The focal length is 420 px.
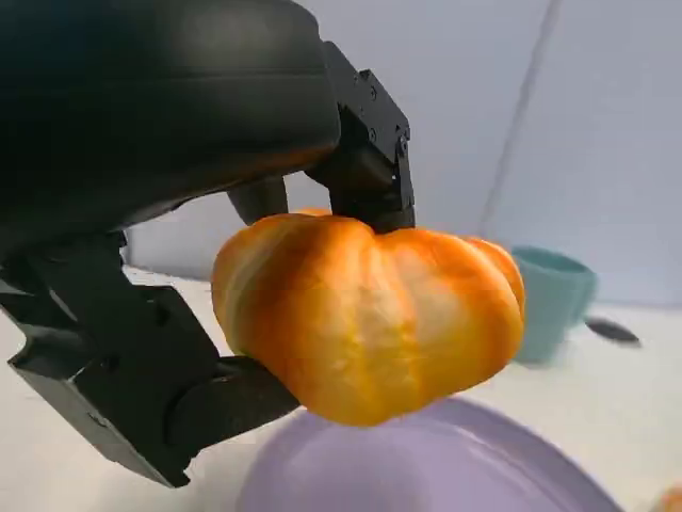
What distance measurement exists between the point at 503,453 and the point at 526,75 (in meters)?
0.367

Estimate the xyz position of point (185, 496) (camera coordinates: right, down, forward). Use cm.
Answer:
(-8.7, 13.0, 22.5)

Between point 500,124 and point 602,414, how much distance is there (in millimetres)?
301

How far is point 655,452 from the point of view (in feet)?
1.048

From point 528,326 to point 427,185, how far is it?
186 millimetres

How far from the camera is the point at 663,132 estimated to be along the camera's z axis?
47.7 cm

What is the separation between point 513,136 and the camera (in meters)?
0.461

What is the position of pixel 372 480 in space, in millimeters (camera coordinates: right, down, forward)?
(15, 133, 249)

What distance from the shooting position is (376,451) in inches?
10.52

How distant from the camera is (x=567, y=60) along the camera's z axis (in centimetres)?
43.1

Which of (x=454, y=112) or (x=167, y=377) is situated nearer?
(x=167, y=377)

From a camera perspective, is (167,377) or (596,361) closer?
(167,377)

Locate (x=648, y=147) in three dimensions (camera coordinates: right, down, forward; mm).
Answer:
(352, -129, 484)

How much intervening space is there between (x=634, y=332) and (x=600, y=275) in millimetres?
84

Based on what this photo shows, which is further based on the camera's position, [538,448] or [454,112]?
[454,112]

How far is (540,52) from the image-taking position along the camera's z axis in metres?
0.424

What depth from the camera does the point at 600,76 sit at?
1.448 feet

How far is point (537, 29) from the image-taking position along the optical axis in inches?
16.31

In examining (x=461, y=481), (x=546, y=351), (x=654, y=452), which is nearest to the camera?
(x=461, y=481)

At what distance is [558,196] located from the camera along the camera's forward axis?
500 millimetres

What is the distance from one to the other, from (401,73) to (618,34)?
0.228 meters

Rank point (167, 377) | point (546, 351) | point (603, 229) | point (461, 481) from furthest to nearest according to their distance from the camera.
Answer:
point (603, 229) → point (546, 351) → point (461, 481) → point (167, 377)

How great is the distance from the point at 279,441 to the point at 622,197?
498 millimetres
